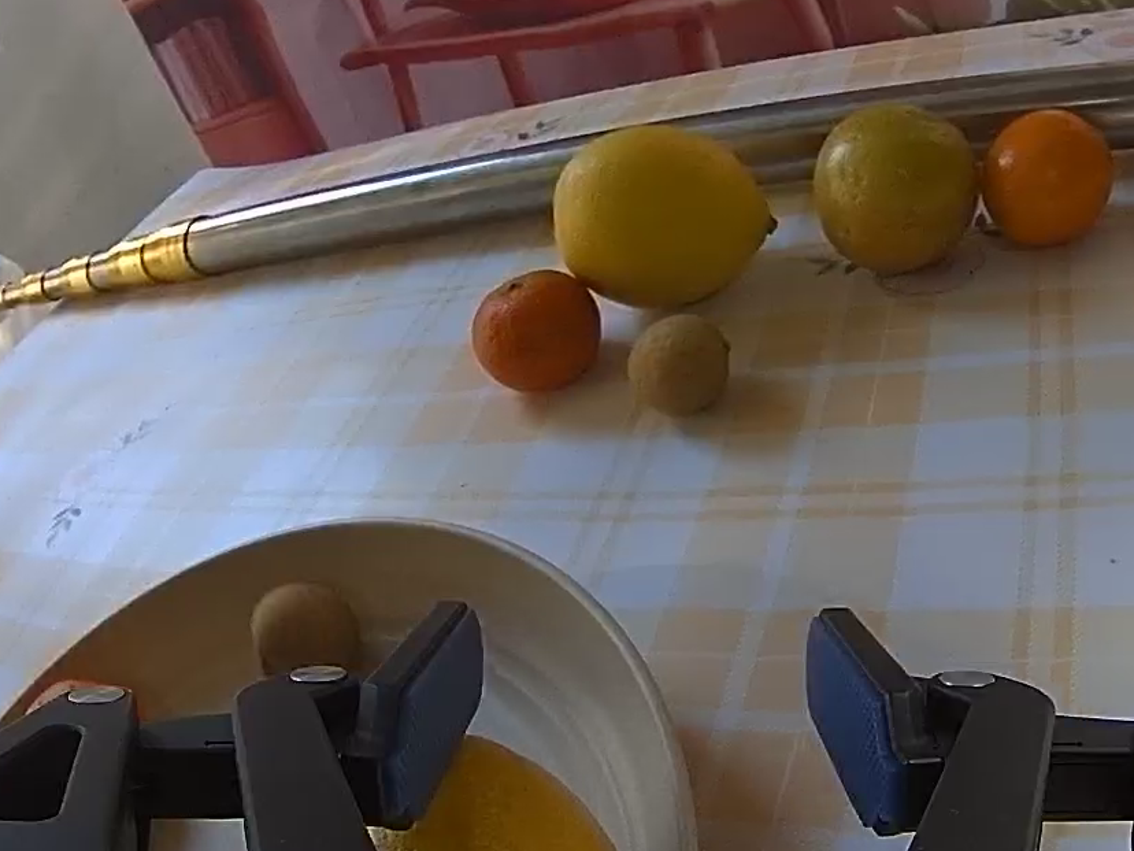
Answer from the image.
If I'm looking through this camera, how far away is the lemon near x=658, y=210 in centimetres? Round it. Format: JSON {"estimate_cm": 29}
Between the orange near x=1045, y=178 and the small brown fruit near x=679, y=358, how far is it in centimetres? Round it. Format: JSON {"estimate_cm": 11}
Can I get the width of the lemon near x=658, y=210 in centimetres? Round it. Format: JSON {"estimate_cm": 6}
